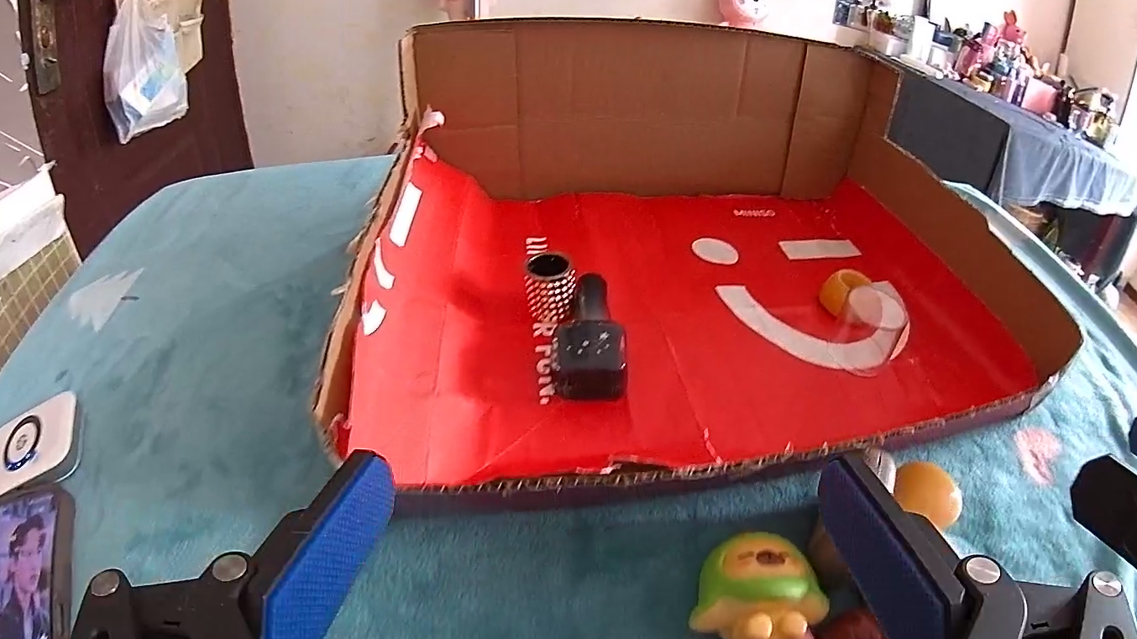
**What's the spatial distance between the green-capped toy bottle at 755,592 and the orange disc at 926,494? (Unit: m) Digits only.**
0.101

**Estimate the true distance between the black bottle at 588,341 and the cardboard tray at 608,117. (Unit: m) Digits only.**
0.192

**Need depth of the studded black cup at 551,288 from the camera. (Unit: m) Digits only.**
0.262

